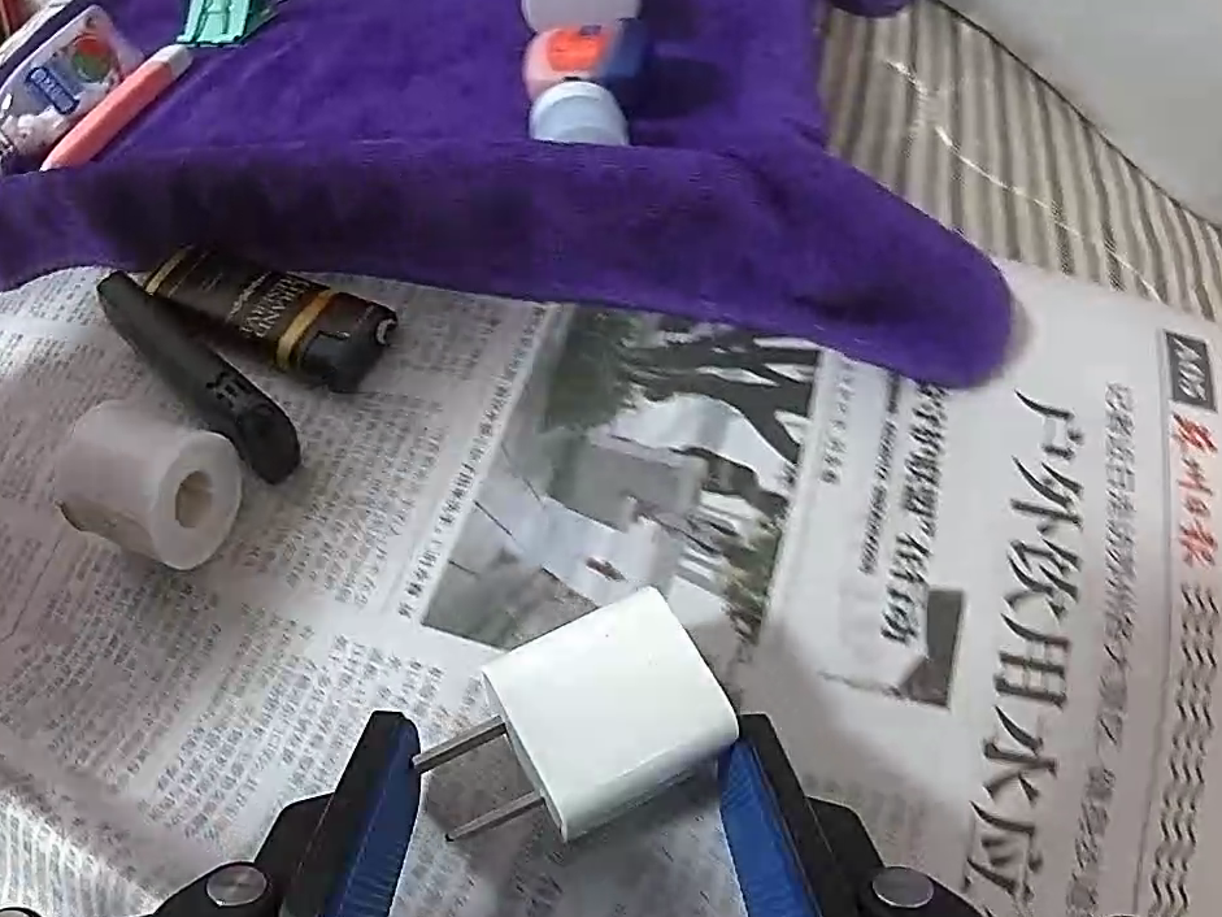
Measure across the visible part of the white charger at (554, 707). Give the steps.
Actual size ≈ 2.7 cm
Edges: (521, 648), (615, 816)
Size in the image = √((615 - 521)² + (816 - 648)²) = 193 px
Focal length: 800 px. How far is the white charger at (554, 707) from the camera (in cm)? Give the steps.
Depth = focal length · actual size / size in the image = 800 · 2.7 / 193 = 11.2 cm
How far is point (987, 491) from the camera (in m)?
0.142
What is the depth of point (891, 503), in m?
0.145
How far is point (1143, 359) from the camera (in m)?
0.144
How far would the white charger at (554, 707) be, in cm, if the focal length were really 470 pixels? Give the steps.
Depth = focal length · actual size / size in the image = 470 · 2.7 / 193 = 6.6 cm
